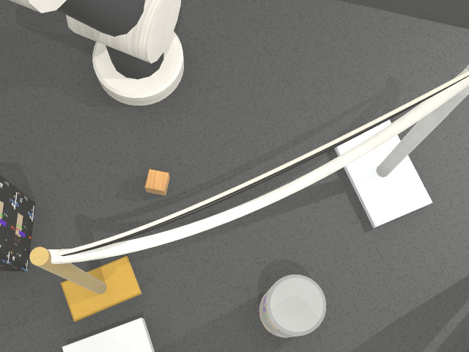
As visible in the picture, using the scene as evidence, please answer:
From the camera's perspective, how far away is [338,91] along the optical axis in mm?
865

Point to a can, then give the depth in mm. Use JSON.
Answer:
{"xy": [292, 306], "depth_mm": 661}

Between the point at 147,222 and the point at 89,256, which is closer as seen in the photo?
the point at 89,256

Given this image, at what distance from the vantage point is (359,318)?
77.9cm

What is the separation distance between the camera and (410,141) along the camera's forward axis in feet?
2.24

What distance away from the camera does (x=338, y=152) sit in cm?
82.6

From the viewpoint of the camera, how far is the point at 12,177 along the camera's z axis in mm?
817

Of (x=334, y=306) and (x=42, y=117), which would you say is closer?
(x=334, y=306)

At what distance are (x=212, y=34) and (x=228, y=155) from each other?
0.19m

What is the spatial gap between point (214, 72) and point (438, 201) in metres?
0.36

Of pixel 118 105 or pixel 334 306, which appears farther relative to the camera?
pixel 118 105

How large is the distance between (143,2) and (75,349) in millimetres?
414

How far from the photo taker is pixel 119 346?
73.2 centimetres

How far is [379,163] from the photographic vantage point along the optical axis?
821 mm

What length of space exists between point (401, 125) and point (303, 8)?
1.220ft

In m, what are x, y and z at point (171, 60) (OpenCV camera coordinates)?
(-0.087, -0.158, 0.832)

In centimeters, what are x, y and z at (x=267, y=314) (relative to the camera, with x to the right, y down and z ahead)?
(3.6, 15.4, 67.2)

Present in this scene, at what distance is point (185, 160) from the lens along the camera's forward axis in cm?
83.0
